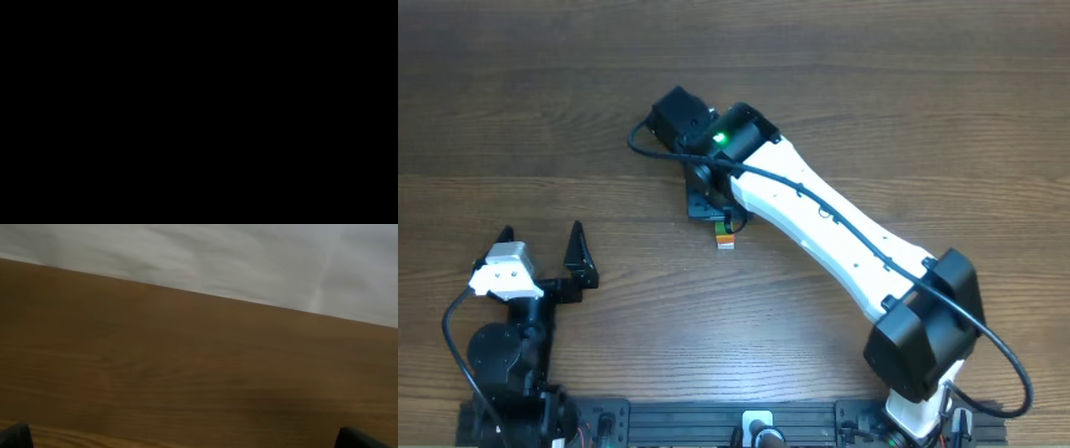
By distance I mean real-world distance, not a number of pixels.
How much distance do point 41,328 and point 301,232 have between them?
1.575 feet

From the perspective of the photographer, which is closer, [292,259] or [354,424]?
[354,424]

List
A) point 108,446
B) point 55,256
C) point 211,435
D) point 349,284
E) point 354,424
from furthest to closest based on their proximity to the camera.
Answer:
point 349,284 → point 55,256 → point 354,424 → point 211,435 → point 108,446

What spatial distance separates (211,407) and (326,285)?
414 millimetres

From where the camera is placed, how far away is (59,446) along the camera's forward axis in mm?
280

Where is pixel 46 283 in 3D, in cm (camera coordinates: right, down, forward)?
(-28.1, -9.6, 55.1)

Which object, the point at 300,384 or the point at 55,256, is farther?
the point at 55,256

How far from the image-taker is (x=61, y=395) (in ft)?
1.092

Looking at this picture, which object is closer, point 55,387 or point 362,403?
point 55,387

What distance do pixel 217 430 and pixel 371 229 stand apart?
19.07 inches

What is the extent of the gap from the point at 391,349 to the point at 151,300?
0.457 meters

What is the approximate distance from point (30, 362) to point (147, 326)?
0.182 meters

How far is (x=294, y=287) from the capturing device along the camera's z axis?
64.8 cm

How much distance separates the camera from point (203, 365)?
434 mm

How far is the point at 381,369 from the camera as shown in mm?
529

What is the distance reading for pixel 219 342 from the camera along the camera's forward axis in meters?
0.497

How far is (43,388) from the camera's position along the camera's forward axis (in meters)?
0.336

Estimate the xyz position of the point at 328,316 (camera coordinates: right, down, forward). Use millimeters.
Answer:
(270, -40, 674)

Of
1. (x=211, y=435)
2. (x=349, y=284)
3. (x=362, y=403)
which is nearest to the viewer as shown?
(x=211, y=435)

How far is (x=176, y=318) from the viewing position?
0.537 m

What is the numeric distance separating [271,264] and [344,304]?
18.4cm

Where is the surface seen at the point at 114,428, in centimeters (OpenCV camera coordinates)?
(-8.6, 9.3, 31.2)

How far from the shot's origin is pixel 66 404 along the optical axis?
1.063 feet
